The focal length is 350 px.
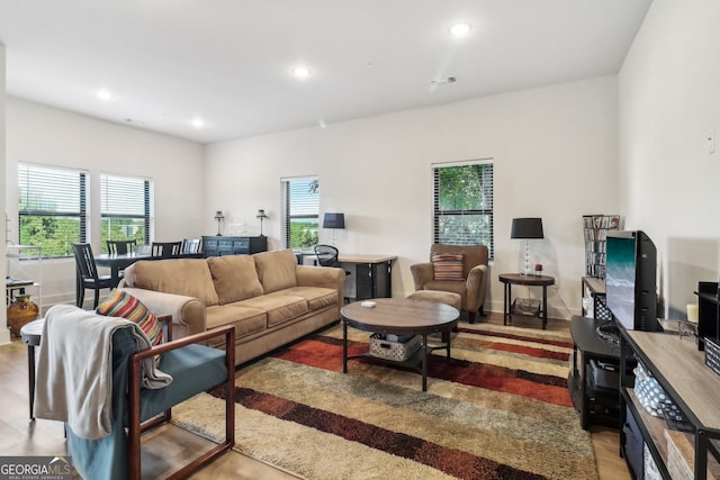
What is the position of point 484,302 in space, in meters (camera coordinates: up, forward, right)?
(-0.84, 4.70, 1.65)

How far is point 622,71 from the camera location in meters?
3.83

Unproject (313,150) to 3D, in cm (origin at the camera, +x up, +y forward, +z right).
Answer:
(157, 617, -81)

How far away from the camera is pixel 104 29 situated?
3.14m

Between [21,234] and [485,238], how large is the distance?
6.38 meters

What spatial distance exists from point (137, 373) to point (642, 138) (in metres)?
3.97

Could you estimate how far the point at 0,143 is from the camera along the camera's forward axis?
11.4 ft

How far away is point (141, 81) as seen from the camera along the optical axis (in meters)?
4.23

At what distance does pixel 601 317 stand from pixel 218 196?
6.73m

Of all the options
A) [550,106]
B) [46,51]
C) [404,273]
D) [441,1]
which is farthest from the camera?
[404,273]

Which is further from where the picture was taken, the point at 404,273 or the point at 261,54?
the point at 404,273

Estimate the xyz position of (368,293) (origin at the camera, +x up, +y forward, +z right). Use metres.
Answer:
(-0.75, 4.93, 0.12)

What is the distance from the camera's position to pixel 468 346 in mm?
3383

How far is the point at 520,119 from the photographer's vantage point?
180 inches

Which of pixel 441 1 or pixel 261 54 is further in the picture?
pixel 261 54

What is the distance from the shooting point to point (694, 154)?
2021 millimetres

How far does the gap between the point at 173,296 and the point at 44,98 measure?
4.29m

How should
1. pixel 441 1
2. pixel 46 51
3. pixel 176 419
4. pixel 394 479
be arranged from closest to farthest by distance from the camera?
pixel 394 479 → pixel 176 419 → pixel 441 1 → pixel 46 51

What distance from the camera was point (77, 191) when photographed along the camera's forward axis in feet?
18.0

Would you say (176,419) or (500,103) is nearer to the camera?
(176,419)

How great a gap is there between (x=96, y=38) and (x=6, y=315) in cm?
289

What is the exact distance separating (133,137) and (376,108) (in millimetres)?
4253

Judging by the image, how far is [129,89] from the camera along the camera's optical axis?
4.46 metres
